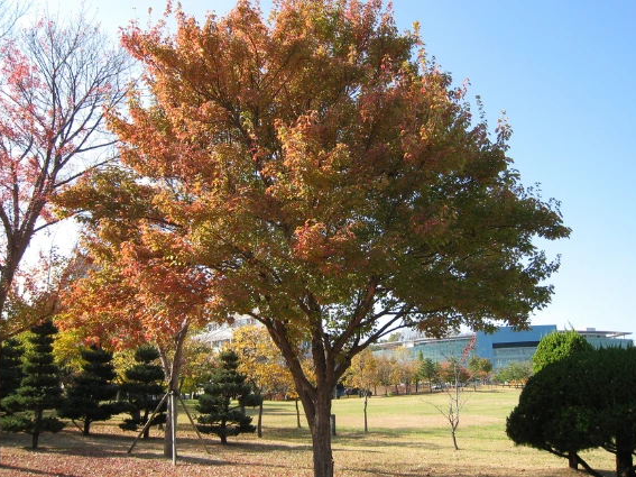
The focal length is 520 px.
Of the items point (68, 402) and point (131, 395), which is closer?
point (68, 402)

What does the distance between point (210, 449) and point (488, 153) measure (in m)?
14.9

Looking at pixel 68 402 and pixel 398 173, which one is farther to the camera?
pixel 68 402

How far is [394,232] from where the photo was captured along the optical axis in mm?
7243

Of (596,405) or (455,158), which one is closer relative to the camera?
(455,158)

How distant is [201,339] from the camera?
45459 mm

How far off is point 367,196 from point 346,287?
147 cm

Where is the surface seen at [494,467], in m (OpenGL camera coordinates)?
(4.52, -5.88, -13.45)

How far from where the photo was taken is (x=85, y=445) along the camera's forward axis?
17.6m

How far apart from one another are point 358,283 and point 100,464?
30.9ft

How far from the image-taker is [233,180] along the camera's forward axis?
8124 mm

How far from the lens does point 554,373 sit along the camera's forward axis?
964 centimetres

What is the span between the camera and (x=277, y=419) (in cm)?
3740

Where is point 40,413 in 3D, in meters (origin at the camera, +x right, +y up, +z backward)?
(-9.03, -5.70, -17.05)

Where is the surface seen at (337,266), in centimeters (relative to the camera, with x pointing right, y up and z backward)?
(24, -35, -657)

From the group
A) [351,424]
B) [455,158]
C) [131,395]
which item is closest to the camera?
[455,158]

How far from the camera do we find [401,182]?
7.74m

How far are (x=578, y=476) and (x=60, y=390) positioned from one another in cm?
1664

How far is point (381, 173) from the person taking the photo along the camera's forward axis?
812cm

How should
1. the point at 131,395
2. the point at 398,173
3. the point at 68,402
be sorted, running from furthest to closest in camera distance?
the point at 131,395 → the point at 68,402 → the point at 398,173

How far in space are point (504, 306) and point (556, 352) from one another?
676 centimetres

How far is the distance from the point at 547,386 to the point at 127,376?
1871 cm

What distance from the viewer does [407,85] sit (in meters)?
8.14
